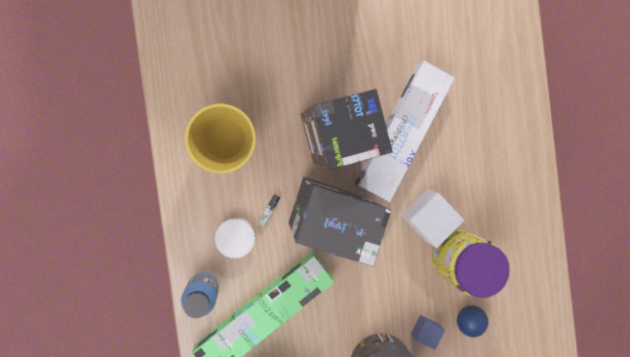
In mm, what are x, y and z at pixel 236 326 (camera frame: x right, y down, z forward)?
(-100, 189, 785)

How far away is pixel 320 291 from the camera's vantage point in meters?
0.792

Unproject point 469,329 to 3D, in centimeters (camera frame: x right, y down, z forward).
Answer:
(20.6, 20.1, 80.9)

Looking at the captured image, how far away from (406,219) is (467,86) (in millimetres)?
204

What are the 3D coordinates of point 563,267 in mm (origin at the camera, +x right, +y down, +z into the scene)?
(354, 127, 858)

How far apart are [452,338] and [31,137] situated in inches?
40.22

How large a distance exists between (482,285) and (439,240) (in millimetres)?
82

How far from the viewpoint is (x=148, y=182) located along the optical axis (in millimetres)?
1394

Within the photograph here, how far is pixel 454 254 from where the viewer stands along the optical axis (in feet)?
2.459

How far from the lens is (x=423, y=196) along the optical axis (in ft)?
2.688

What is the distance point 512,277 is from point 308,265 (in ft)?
0.967

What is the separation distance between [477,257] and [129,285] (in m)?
0.926

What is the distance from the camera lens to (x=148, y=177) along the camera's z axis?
139.4 centimetres

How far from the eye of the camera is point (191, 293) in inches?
28.88

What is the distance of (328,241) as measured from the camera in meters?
0.654

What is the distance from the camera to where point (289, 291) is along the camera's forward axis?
2.586ft

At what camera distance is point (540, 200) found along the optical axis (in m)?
0.849

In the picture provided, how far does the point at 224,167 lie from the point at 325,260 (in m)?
0.198
